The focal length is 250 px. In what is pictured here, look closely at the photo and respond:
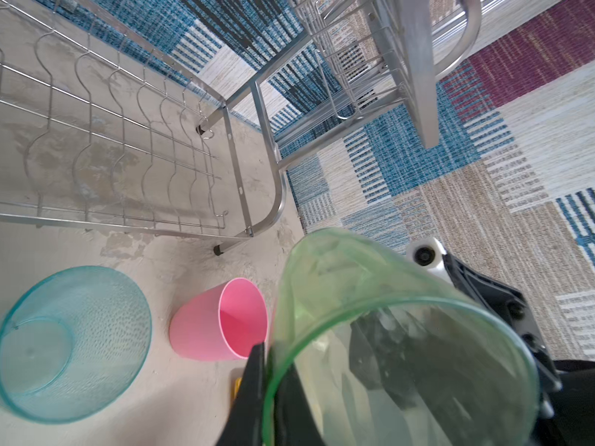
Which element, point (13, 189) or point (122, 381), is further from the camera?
point (13, 189)

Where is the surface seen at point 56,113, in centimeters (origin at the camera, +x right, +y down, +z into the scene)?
(-28.0, -11.9, 25.6)

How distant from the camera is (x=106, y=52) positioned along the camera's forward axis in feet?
1.123

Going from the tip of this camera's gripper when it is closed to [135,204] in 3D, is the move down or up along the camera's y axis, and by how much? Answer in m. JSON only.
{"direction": "up", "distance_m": 0.071}

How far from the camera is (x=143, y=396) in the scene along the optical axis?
0.249m

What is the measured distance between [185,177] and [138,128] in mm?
95

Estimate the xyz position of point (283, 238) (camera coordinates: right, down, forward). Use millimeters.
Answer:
(-39, 34, 611)

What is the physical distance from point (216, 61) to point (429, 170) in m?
0.536

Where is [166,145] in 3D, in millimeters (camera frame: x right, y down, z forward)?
(-216, -118, 383)

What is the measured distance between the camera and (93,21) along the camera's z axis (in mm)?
330

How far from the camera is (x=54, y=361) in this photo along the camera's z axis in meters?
0.196

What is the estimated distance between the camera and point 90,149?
27.7cm

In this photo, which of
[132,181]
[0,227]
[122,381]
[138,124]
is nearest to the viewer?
[122,381]

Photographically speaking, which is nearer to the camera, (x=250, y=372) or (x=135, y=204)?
(x=250, y=372)

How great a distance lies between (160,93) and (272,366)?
0.471m

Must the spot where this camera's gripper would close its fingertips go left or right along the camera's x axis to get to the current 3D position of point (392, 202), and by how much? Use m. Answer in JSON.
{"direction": "right", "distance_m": 0.251}

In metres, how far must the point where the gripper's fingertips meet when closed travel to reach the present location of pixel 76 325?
0.222

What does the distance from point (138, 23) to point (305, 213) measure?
0.571m

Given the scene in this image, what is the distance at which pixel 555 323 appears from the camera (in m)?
0.532

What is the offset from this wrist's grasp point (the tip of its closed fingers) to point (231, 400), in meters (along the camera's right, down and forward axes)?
(-0.080, 0.180, 0.246)

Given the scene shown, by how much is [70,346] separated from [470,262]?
695 mm

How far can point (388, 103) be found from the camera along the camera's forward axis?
30.1cm

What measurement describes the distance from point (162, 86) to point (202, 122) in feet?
0.297

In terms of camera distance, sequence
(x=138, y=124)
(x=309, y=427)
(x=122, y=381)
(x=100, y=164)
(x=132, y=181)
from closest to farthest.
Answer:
(x=309, y=427)
(x=122, y=381)
(x=100, y=164)
(x=132, y=181)
(x=138, y=124)

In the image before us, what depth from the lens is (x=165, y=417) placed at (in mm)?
260

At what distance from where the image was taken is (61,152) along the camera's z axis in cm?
24.8

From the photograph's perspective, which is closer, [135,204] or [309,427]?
[309,427]
